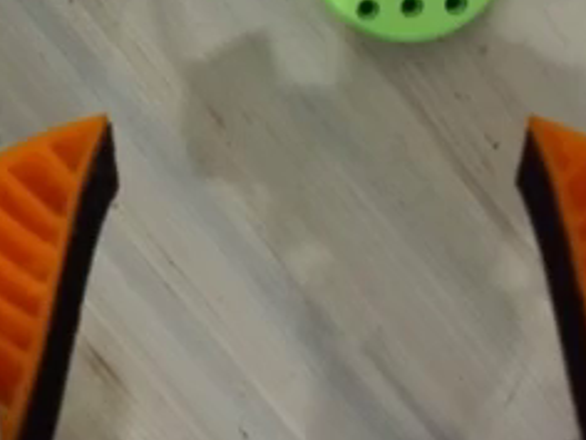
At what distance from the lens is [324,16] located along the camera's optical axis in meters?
0.415

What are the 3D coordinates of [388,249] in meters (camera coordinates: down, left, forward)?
(0.014, -0.047, 0.451)

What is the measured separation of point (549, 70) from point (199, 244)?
0.188m

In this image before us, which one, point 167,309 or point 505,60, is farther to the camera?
point 167,309

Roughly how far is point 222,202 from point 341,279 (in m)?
0.071

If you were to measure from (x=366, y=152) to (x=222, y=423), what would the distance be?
162 mm

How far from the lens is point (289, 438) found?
48.6 centimetres

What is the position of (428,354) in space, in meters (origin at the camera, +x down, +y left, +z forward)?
(0.067, -0.068, 0.468)

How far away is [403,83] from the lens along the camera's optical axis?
424 mm

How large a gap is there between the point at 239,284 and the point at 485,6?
0.180 metres

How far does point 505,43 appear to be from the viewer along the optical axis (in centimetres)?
41.7

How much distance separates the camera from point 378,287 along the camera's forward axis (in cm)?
45.8

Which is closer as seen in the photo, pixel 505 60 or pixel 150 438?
pixel 505 60

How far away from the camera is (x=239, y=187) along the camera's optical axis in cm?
44.3

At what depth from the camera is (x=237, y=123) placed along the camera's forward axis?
432 millimetres

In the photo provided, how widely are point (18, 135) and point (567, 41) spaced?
26.4cm

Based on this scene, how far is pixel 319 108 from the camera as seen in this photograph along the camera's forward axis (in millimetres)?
429

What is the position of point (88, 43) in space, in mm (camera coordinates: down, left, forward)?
(-83, 96, 422)

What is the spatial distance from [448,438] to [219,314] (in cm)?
13.5

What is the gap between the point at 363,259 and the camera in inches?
17.83
